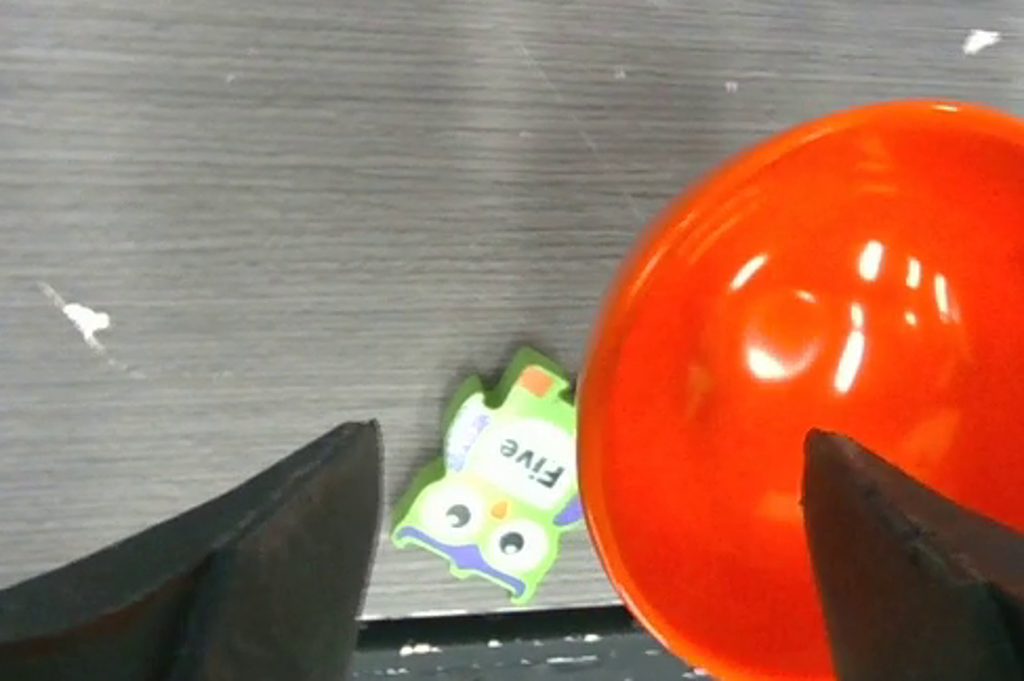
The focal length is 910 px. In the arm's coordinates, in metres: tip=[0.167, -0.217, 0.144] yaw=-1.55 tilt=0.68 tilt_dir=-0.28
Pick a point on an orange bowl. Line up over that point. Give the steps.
Orange bowl: pixel (835, 289)
Where the gripper would land: (587, 450)
Gap right in the picture ≈ 0.056 m
Gap up in the picture ≈ 0.021 m
Picture right, in the arm's axes = (cos(yaw), sin(yaw)) = (cos(-1.55), sin(-1.55)) = (0.021, -1.000)
Picture up, in the arm's axes = (-sin(yaw), cos(yaw)) = (1.000, 0.021)
Move = gap right × picture right + gap up × picture up = 0.056 × (0.021, -1.000) + 0.021 × (1.000, 0.021) = (0.022, -0.056) m
Target = tip + move = (0.167, -0.217) + (0.022, -0.056) = (0.189, -0.273) m
Length of the move = √(0.022² + (-0.056)²) = 0.060 m
Lined up to begin with (within 0.02 m)? 0.060 ≥ 0.02, so no
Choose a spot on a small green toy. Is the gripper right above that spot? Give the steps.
Small green toy: pixel (488, 505)
Where the gripper would land: (587, 450)
Gap right in the picture ≈ -0.004 m
Gap up in the picture ≈ -0.057 m
Picture right, in the arm's axes = (cos(yaw), sin(yaw)) = (cos(-1.55), sin(-1.55)) = (0.021, -1.000)
Picture up, in the arm's axes = (-sin(yaw), cos(yaw)) = (1.000, 0.021)
Move = gap right × picture right + gap up × picture up = -0.004 × (0.021, -1.000) + (-0.057) × (1.000, 0.021) = (-0.057, 0.003) m
Target = tip + move = (0.167, -0.217) + (-0.057, 0.003) = (0.110, -0.214) m
Length of the move = √((-0.057)² + 0.003²) = 0.057 m
Lined up (within 0.02 m)? 0.057 ≥ 0.02, so no
